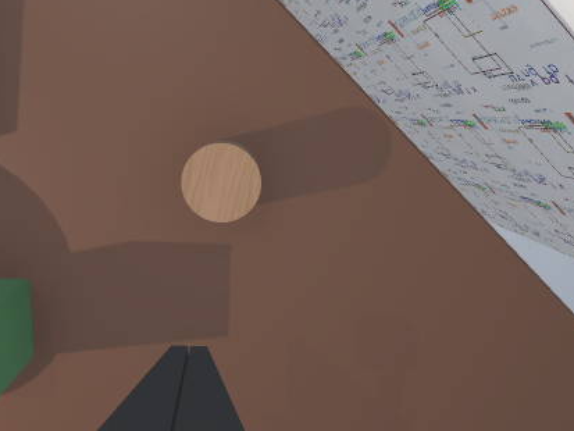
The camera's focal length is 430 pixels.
Along the viewing direction, how far away is the cylinder seen at (x=221, y=181)? I need it in inches. Leave out the unit.
9.4
Point (x=535, y=428) vs point (x=15, y=170): is the first one nearer the camera?
no
ok so point (x=395, y=66) and point (x=307, y=242), which one is further away from the camera in this shot
point (x=395, y=66)
Work out how far point (x=207, y=280) is from the cylinder seen at (x=221, y=181). I need it in inches. Leave out the unit.
3.1
How far back from the lens is point (x=2, y=120)? I need it in inches. Leave out the unit.
9.7
Point (x=395, y=66) is how far from point (x=535, y=428)? I need it in inches. Leave out the unit.
19.9
Looking at this photo, what's the depth of point (x=207, y=280)? I need it in inches. Leave out the unit.
11.2
